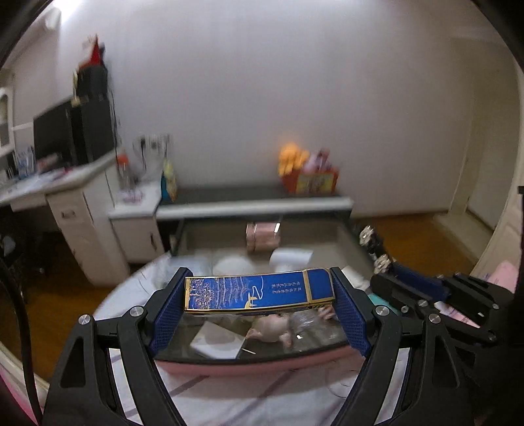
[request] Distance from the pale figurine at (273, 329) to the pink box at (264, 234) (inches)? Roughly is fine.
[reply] 6
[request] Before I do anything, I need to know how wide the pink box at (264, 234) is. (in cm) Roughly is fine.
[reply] 5
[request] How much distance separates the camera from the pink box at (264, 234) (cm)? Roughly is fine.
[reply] 30
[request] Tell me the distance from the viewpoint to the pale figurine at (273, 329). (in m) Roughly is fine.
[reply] 0.18
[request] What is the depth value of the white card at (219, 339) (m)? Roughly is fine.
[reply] 0.17
